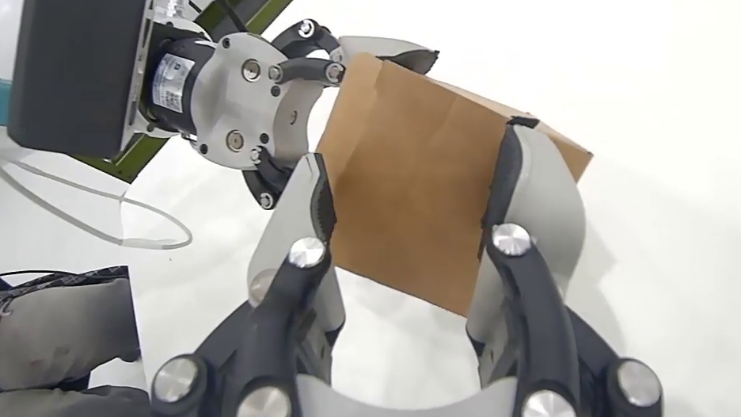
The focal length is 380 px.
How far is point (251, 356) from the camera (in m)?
0.07
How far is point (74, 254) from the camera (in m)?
1.83
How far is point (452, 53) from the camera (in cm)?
34.3
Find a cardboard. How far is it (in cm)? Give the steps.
Location: (408, 147)
Endpoints: (374, 280), (446, 84)
Span in the image = √((446 - 374)² + (280 - 84)²) = 209 px
Real span ≈ 7.7 cm
Distance = focal length × real span / span in the image = 380 × 7.7 / 209 = 14.0 cm
